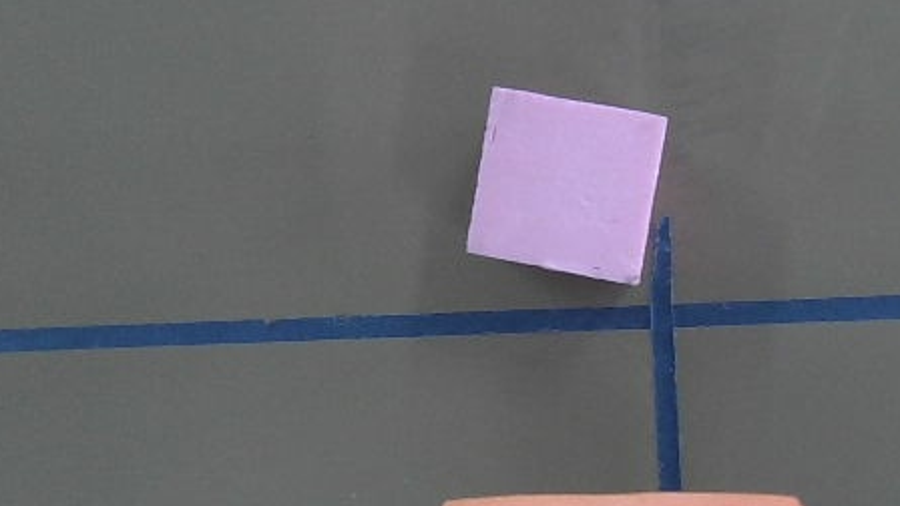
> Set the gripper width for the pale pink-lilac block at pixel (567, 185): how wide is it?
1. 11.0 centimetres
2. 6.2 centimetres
2
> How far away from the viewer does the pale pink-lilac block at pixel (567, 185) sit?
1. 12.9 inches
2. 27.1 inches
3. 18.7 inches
1
